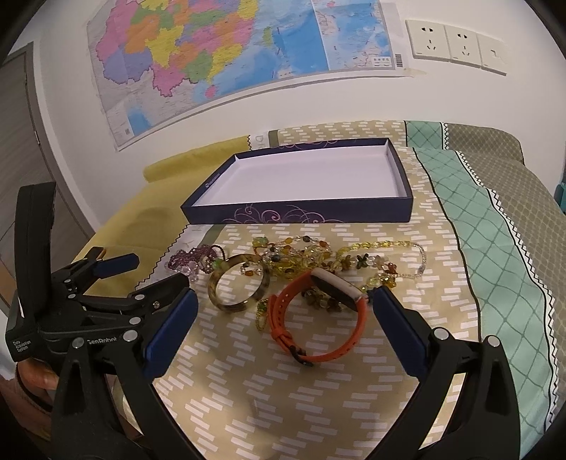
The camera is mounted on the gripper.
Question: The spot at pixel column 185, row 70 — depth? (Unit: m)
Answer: 0.395 m

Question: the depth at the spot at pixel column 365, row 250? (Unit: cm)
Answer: 19.4 cm

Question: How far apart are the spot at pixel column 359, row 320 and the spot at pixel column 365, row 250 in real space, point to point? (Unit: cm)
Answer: 8.7 cm

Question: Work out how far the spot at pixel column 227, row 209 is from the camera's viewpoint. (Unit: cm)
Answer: 26.5 cm

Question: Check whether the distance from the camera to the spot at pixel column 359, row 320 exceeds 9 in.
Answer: no

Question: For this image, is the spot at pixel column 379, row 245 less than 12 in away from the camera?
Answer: yes

